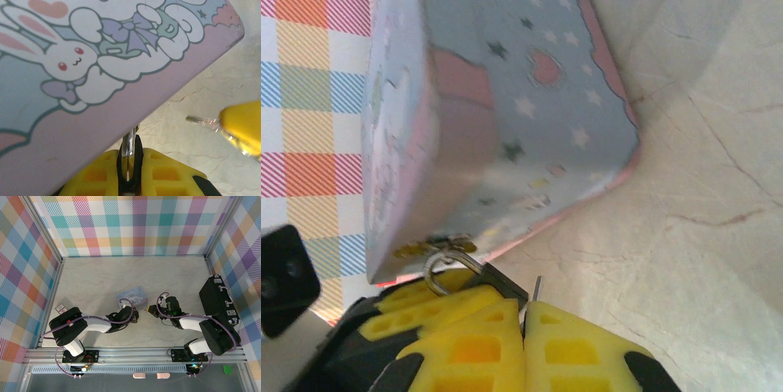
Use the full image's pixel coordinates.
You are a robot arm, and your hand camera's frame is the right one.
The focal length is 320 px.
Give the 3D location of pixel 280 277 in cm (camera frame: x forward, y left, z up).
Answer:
(13.9, 10.4, -3.5)

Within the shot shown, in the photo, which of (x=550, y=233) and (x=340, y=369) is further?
(x=550, y=233)

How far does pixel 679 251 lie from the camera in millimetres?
111

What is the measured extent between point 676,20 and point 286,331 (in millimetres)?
205

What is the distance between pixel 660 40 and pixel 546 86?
0.05 m

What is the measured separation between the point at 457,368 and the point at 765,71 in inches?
4.21

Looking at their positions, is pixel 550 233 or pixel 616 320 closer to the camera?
pixel 616 320

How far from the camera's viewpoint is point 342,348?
138 mm

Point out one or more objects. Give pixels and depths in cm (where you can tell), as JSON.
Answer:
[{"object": "padlock", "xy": [502, 283], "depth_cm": 15.0}, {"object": "silver shackle", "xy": [442, 265]}, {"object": "pastel cartoon tin", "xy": [505, 122], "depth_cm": 8.5}]

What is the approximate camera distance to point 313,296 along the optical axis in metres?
0.15

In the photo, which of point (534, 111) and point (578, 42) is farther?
point (578, 42)

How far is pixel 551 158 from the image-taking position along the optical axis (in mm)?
94

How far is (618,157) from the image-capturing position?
108 mm

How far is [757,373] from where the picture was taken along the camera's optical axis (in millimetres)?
92

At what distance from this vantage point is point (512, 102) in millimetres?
88

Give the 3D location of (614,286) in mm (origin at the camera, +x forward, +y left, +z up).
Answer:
(136, -41, -38)

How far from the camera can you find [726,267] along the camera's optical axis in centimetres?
9.8

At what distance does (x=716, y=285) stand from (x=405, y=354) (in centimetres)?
9.3
